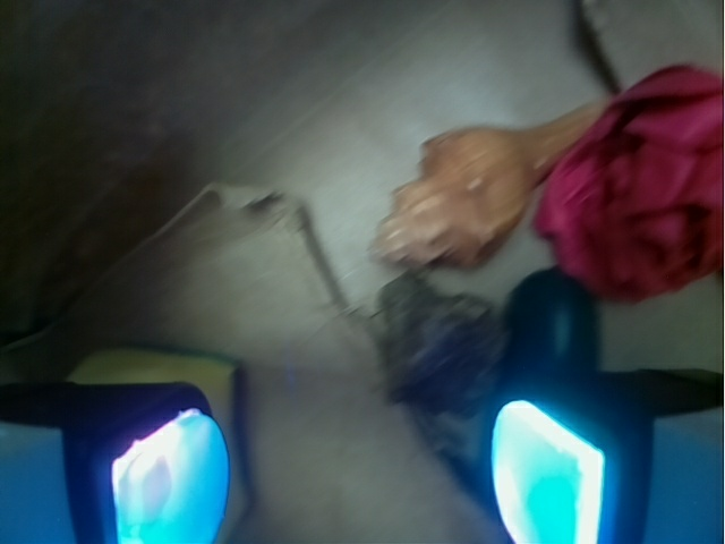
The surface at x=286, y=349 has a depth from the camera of 4.6 in.
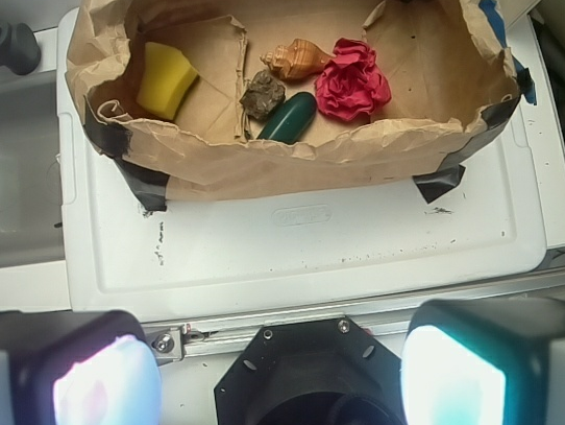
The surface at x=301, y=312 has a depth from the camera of 11.1 in.
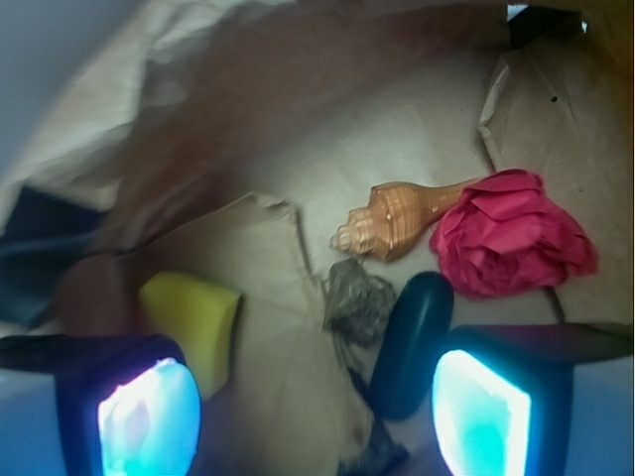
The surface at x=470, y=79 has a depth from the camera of 6.5 in.
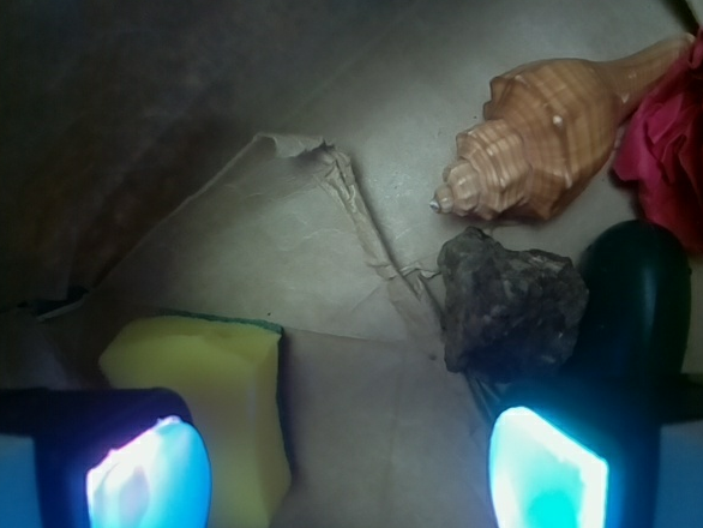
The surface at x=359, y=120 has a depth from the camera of 4.5 in.
